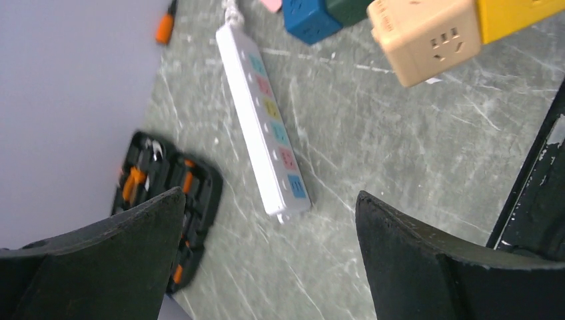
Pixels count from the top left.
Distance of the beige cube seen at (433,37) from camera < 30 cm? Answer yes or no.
yes
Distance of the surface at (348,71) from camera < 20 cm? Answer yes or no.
no
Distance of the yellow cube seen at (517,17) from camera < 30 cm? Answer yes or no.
yes
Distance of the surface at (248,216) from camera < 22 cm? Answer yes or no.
no
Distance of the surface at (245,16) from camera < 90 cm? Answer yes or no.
yes
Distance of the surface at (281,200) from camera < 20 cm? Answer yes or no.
no
